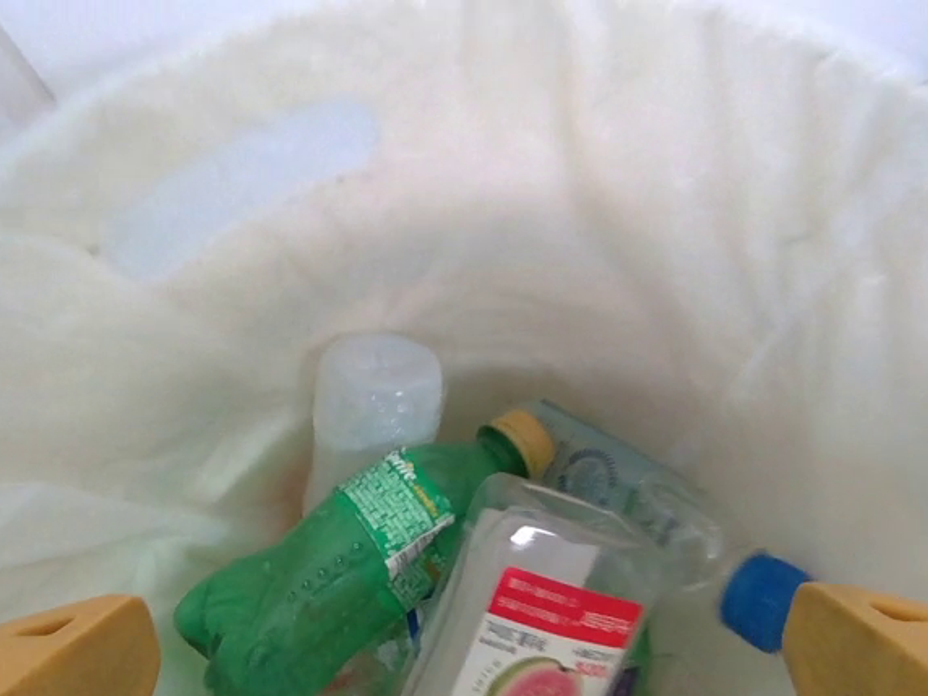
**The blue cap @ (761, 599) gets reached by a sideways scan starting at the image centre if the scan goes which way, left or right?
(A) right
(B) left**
(A)

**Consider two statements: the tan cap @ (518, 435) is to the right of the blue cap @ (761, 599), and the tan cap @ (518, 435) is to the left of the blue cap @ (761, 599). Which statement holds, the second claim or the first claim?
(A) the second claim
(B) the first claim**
(A)

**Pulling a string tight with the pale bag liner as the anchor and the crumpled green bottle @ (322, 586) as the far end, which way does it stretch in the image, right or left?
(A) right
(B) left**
(B)

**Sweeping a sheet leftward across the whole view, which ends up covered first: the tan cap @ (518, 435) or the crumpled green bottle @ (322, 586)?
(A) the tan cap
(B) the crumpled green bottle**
(A)

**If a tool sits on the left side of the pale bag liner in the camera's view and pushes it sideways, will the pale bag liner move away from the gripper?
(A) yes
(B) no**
(A)

